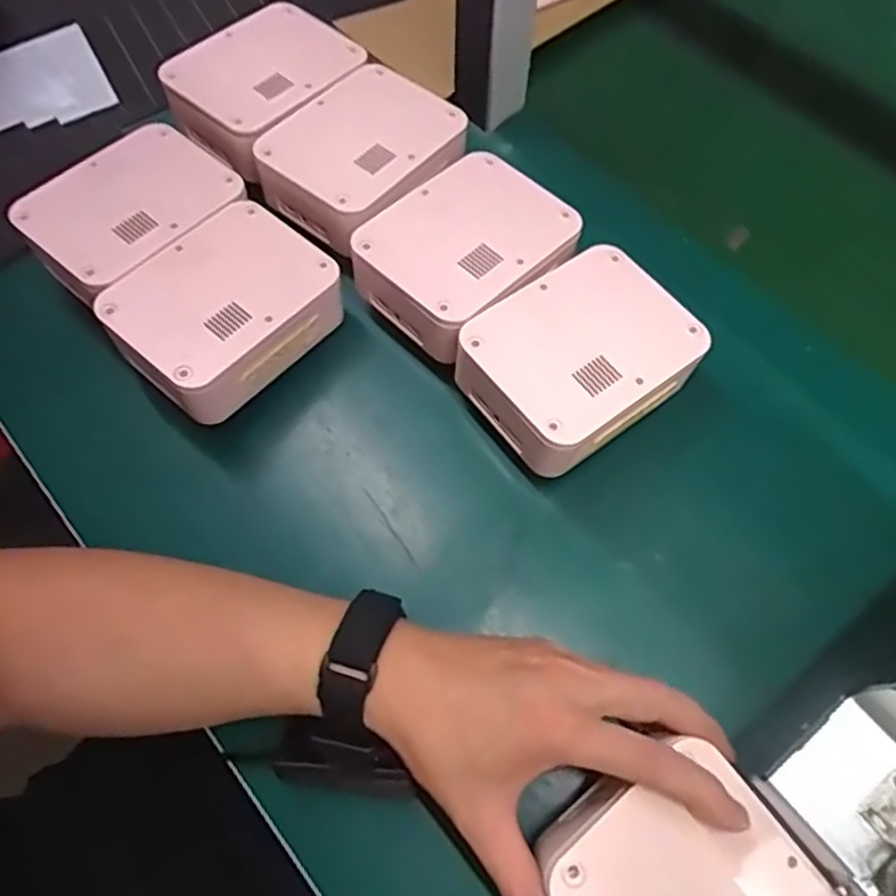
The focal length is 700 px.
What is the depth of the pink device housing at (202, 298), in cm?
45.5
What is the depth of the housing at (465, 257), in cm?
45.3
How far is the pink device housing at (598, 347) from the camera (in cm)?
43.0
